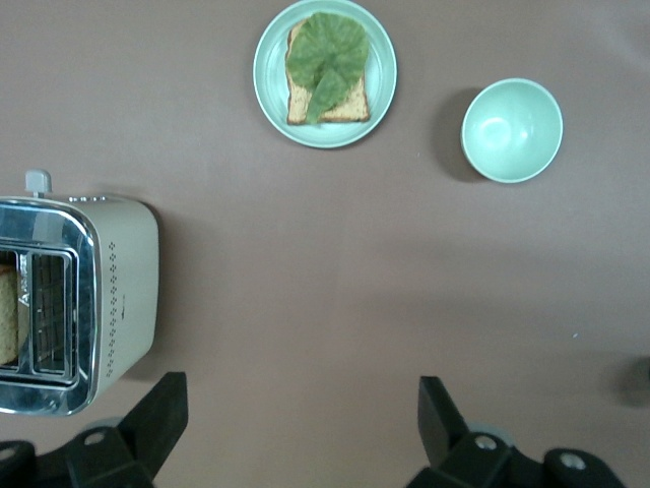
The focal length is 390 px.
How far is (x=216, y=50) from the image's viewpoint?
560 mm

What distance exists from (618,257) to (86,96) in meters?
0.836

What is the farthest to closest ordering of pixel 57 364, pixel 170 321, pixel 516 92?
pixel 170 321, pixel 516 92, pixel 57 364

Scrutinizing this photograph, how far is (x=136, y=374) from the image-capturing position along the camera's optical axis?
63.4 cm

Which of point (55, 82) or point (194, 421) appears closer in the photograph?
point (55, 82)

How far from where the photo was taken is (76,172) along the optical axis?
58.6 cm

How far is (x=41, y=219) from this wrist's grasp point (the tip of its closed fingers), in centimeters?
39.9

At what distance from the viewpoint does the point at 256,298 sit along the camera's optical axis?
61.5 cm

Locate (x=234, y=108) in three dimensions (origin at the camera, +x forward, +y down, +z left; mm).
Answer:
(572, -204, 137)

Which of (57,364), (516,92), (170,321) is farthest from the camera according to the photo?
(170,321)

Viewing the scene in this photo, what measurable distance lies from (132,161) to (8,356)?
0.976 ft

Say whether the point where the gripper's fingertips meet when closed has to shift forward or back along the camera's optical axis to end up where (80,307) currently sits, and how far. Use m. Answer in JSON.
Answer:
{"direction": "forward", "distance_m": 0.271}

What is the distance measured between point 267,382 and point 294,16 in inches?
21.50

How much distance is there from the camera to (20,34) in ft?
1.825

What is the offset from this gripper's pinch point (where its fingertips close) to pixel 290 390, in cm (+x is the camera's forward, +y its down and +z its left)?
(47.4, 16.9, 5.0)

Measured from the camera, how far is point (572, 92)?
568 mm

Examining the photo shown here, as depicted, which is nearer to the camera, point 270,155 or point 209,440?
point 270,155

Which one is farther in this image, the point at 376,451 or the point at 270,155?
the point at 376,451

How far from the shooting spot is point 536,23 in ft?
1.821

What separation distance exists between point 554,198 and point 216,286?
53.2 centimetres

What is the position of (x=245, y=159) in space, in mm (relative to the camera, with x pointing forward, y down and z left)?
(584, -132, 123)

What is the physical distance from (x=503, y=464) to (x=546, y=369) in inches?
24.98

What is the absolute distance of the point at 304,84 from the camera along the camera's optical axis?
0.541 metres

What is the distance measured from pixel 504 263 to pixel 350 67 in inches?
14.53

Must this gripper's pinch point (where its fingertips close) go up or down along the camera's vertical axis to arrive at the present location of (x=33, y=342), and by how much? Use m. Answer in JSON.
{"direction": "down", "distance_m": 0.044}

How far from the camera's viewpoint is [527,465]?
0.103 metres

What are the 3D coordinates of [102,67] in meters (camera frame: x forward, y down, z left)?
(0.563, -0.261, 0.327)
